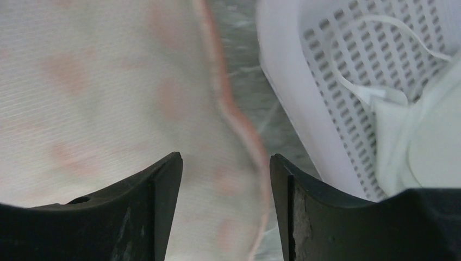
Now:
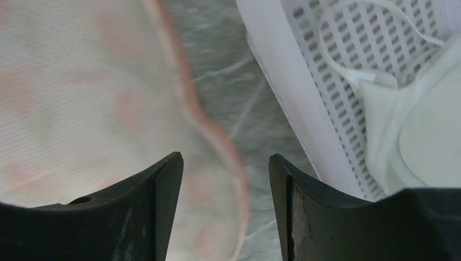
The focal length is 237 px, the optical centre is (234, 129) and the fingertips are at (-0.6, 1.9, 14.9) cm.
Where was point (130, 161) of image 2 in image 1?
[165, 148]
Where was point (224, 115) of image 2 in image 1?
[254, 110]
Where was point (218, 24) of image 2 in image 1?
[254, 22]
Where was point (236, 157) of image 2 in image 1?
[261, 152]
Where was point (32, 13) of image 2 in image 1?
[91, 1]
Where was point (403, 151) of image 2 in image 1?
[412, 164]
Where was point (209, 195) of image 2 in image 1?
[234, 188]
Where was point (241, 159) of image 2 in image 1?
[266, 155]
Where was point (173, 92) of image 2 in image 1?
[209, 84]
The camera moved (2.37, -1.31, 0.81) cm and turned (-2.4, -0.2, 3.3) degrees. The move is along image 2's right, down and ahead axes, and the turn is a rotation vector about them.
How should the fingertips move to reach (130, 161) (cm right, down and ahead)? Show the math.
In image 1: (165, 148)
Lens distortion: small
Without the rotation = (165, 148) rotated by (2.4, 0.2, -3.3) degrees = (167, 142)
Shift in x = 167 - 130 = 37 px
Pixels from centre = 167 - 234 = -67 px
Depth = (focal length * move right - pixels from centre * move ahead) / shift = (237 * 2.37 - (-67) * 0.81) / 37 = (561.69 - (-54.27)) / 37 = 615.96 / 37 = 16.6 cm
Right of the camera = (x - centre x) * depth / focal length = (130 - 234) * 16.6 / 237 = -7.3 cm
Down from the camera = (y - centre y) * depth / focal length = (161 - 129) * 16.6 / 237 = 2.2 cm
Offset = (right, down, depth) - fingertips = (-7.3, 2.2, 16.6) - (-0.6, 1.9, 14.9) = (-6.7, 0.3, 1.7) cm
Between the fingers? no
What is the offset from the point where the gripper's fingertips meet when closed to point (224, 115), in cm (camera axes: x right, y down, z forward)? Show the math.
In image 1: (254, 110)
Lens distortion: small
Without the rotation = (254, 110) rotated by (2.4, 0.2, -3.3) degrees = (254, 99)
Shift in x = 254 - 224 = 30 px
Pixels from centre = 254 - 234 = 20 px
Depth = (focal length * move right - pixels from centre * move ahead) / shift = (237 * 2.37 - 20 * 0.81) / 30 = (561.69 - 16.2) / 30 = 545.49 / 30 = 18.2 cm
Right of the camera = (x - centre x) * depth / focal length = (224 - 234) * 18.2 / 237 = -0.8 cm
Down from the camera = (y - centre y) * depth / focal length = (115 - 129) * 18.2 / 237 = -1.1 cm
Offset = (right, down, depth) - fingertips = (-0.8, -1.1, 18.2) - (-0.6, 1.9, 14.9) = (-0.2, -3.0, 3.3) cm
Between the fingers? no
